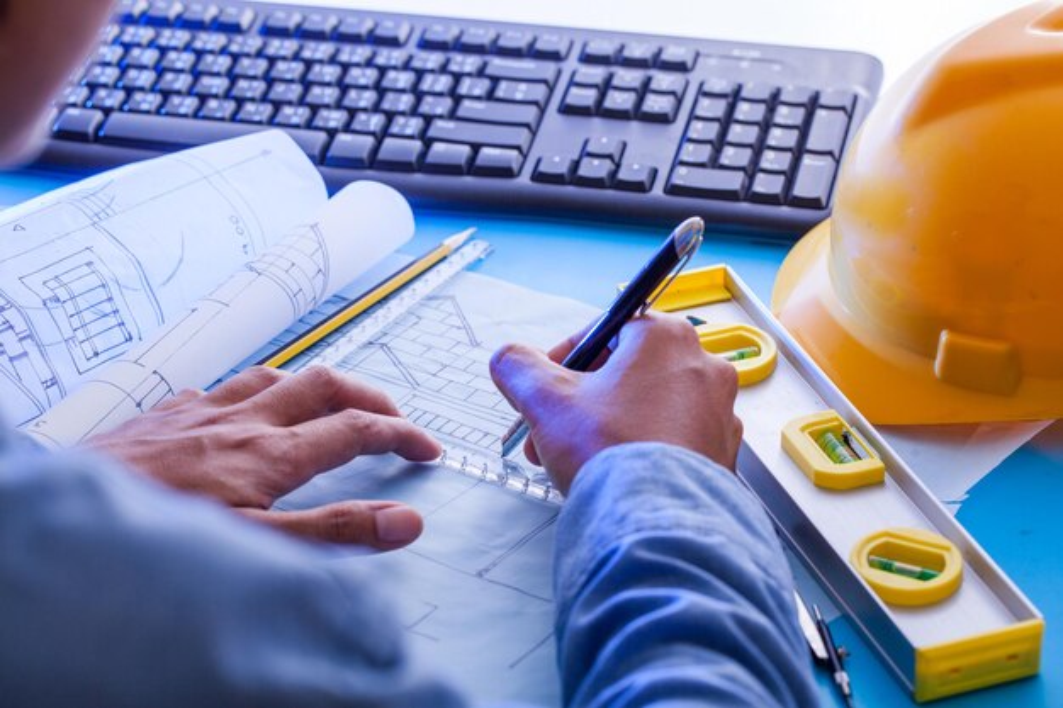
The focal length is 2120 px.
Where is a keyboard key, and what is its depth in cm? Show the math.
Location: (191, 133)
Endpoints: (102, 128), (326, 141)
Span in the image = sqrt((326 - 102)^2 + (141 - 128)^2) = 224 px
Real span ≈ 11.9 cm
Distance from the camera = focal length * real span / span in the image = 2120 * 11.9 / 224 = 112.6 cm
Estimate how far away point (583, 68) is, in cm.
112.5
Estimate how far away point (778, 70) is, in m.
1.112
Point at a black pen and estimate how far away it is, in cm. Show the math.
Location: (625, 308)
Endpoints: (503, 455), (702, 221)
Span in the image = sqrt((702 - 503)^2 + (455 - 221)^2) = 307 px
Real span ≈ 13.0 cm
Distance from the camera = focal length * real span / span in the image = 2120 * 13.0 / 307 = 89.8 cm
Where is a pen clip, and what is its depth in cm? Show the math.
Location: (669, 277)
Endpoints: (637, 316), (702, 236)
Span in the image = sqrt((702 - 637)^2 + (316 - 236)^2) = 103 px
Real span ≈ 4.4 cm
Distance from the camera = focal length * real span / span in the image = 2120 * 4.4 / 103 = 90.6 cm
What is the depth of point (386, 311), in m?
1.020
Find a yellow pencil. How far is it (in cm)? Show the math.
Location: (365, 301)
Endpoints: (262, 365), (474, 230)
Span in the image = sqrt((474 - 262)^2 + (365 - 230)^2) = 251 px
Real span ≈ 12.1 cm
Distance from the camera = focal length * real span / span in the image = 2120 * 12.1 / 251 = 102.2 cm
